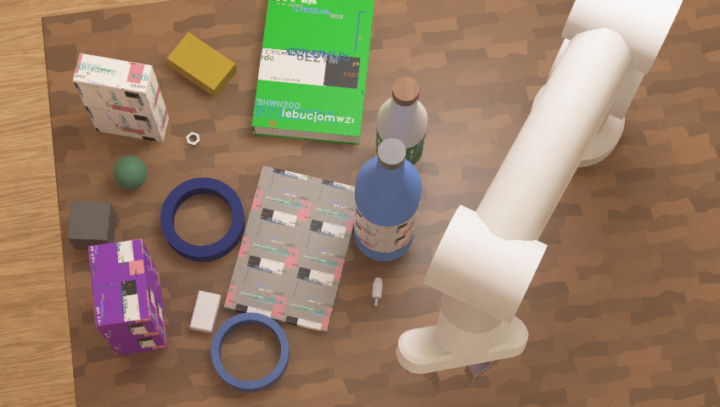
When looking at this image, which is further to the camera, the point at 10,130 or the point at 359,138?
the point at 10,130

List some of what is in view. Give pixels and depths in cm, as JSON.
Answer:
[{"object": "block", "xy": [205, 312], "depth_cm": 169.7}]

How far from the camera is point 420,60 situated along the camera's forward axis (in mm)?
1820

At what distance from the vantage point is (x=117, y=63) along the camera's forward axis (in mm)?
1630

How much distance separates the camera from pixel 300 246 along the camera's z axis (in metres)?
1.729

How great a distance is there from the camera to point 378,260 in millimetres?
1735

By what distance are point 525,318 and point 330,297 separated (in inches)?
9.57

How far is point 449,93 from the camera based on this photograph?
5.926 feet

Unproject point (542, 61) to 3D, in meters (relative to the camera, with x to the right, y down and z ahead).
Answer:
(0.241, -0.188, 1.822)

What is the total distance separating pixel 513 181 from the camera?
1.408m

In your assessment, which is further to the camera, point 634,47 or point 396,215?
point 396,215

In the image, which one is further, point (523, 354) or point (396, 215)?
point (523, 354)

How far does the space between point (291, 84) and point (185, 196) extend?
198mm

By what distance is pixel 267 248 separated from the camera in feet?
5.670

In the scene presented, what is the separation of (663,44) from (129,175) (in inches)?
28.40

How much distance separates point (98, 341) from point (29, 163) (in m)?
1.116

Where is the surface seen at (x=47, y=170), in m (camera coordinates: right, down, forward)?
(-0.618, -0.066, 2.732)

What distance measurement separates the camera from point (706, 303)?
1.723 metres
